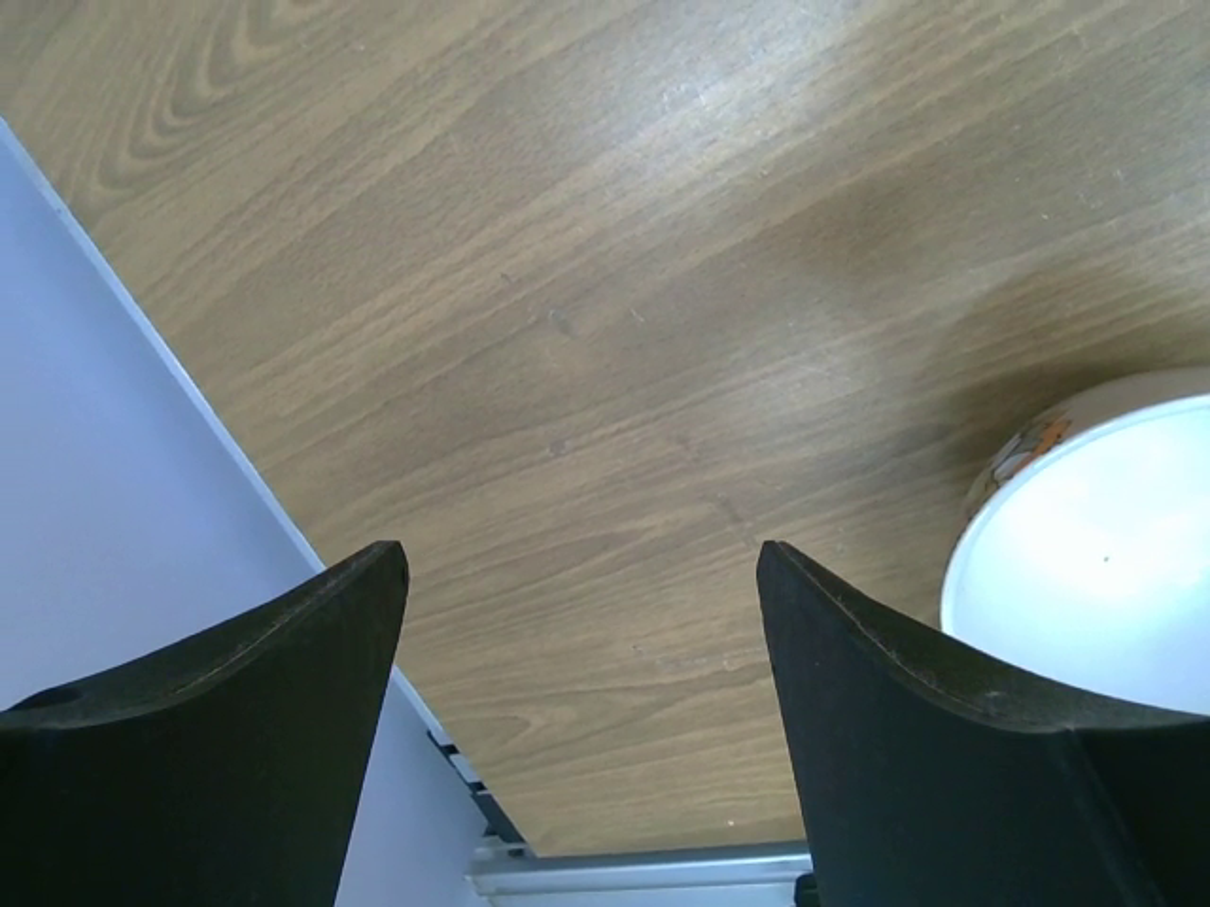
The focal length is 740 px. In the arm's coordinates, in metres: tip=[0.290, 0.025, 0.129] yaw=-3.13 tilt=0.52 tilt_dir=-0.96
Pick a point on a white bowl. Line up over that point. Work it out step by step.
White bowl: at (1078, 577)
Going straight down, the gripper lands at: (696, 374)
Gap right in the picture ≈ 0.125 m
Gap up in the picture ≈ -0.051 m
Picture right, in the arm's axes = (cos(yaw), sin(yaw)) = (cos(-3.13), sin(-3.13)) = (-1.000, -0.012)
Picture up, in the arm's axes = (-sin(yaw), cos(yaw)) = (0.012, -1.000)
Move = gap right × picture right + gap up × picture up = 0.125 × (-1.000, -0.012) + (-0.051) × (0.012, -1.000) = (-0.126, 0.049) m
Goal = tip + move = (0.290, 0.025) + (-0.126, 0.049) = (0.164, 0.074) m
Distance to move = √((-0.126)² + 0.049²) = 0.135 m
Lined up already (within 0.02 m)? 0.135 ≥ 0.02, so no
